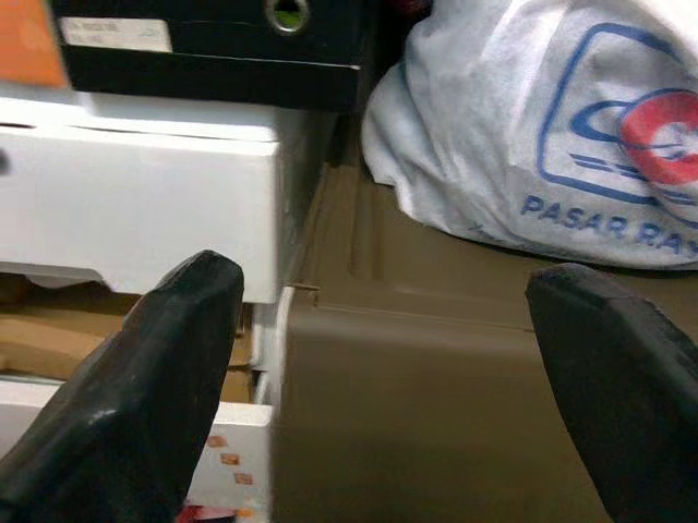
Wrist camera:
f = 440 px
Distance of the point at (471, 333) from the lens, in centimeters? approx. 21.9cm
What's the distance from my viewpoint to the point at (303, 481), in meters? approx. 0.237m
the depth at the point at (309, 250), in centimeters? approx. 26.0cm
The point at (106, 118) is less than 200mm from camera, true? no
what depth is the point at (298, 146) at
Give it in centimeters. approx. 38.5cm
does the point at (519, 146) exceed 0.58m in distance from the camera no
